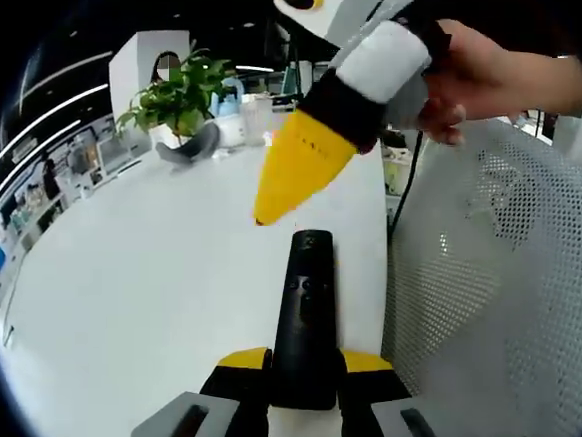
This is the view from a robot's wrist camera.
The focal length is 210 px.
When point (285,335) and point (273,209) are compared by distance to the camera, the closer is point (273,209).
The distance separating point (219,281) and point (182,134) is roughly 51.4 centimeters.
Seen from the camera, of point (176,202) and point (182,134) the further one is point (182,134).
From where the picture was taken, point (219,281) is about 17.3 centimeters away.
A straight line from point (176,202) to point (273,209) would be 30.2 centimeters long.
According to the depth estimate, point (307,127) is 6.4 centimeters from the camera.
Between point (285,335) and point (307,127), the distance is 10.3 centimeters.
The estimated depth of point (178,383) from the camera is 9.6 centimeters.
